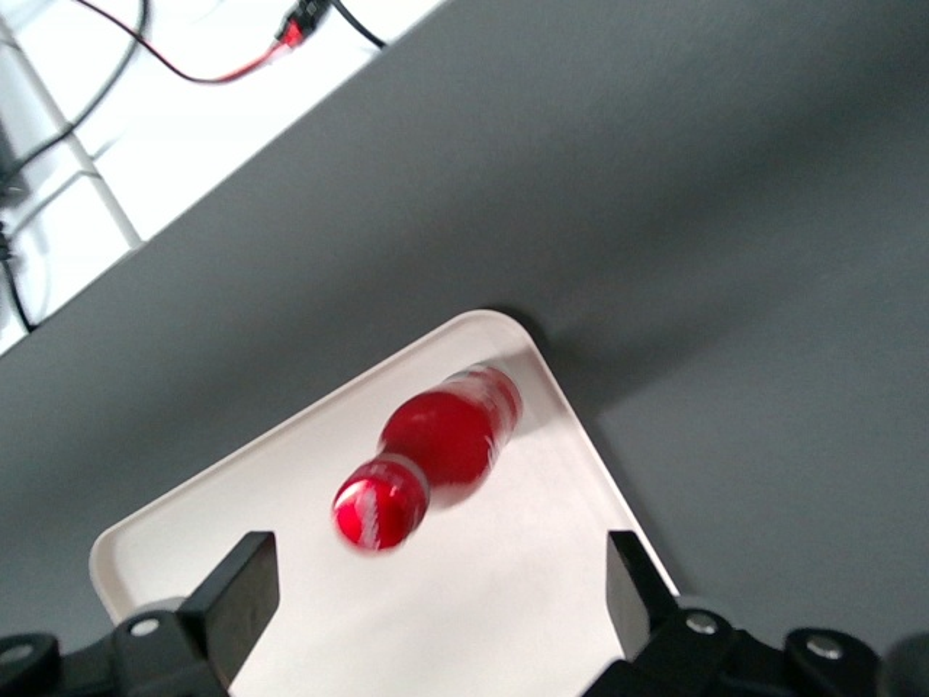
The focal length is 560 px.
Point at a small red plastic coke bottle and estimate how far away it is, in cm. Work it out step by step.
Pixel: (443, 439)
Endpoints: (389, 419), (465, 495)
Span in pixels = sqrt((465 - 389)^2 + (495 - 419)^2) = 107 px
True span: about 4.4 cm
Distance from the camera = focal length * true span / span in pixels = 560 * 4.4 / 107 = 23.0 cm
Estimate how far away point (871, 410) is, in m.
0.323
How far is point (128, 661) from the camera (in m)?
0.087
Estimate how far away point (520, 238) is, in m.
0.348
